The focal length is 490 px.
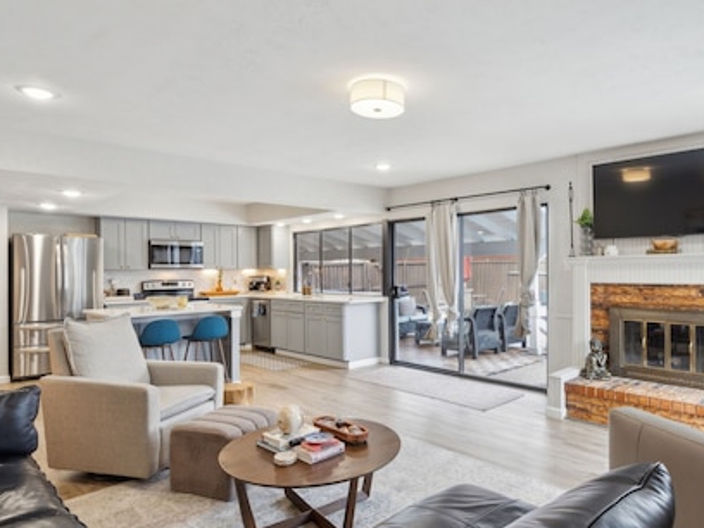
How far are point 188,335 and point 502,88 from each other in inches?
174

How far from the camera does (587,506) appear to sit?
33.5 inches

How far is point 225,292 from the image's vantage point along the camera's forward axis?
341 inches

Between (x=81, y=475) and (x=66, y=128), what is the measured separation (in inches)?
94.3

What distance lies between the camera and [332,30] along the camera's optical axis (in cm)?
225

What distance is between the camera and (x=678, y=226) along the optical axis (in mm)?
3714

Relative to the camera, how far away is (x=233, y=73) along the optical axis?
9.15 feet

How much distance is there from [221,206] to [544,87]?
646cm

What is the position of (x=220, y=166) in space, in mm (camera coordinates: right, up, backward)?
(-1210, 919, -4932)

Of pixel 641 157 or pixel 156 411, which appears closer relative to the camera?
pixel 156 411

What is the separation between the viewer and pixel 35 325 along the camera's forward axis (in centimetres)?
637

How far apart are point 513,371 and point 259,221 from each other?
481 centimetres

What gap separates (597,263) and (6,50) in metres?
4.27

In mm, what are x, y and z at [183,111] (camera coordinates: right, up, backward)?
(-1065, 991, -3432)

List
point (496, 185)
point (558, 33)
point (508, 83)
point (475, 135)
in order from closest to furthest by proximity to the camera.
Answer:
point (558, 33) → point (508, 83) → point (475, 135) → point (496, 185)

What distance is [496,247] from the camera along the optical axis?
226 inches

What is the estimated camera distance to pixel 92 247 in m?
6.85

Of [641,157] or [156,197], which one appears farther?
[156,197]

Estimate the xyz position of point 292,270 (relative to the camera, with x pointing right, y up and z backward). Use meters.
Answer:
(-0.96, -0.11, -8.67)

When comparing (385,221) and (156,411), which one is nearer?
(156,411)

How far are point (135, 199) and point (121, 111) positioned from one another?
4322 mm

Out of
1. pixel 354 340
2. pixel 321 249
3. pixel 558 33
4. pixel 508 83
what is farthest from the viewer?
pixel 321 249

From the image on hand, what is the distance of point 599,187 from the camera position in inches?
165
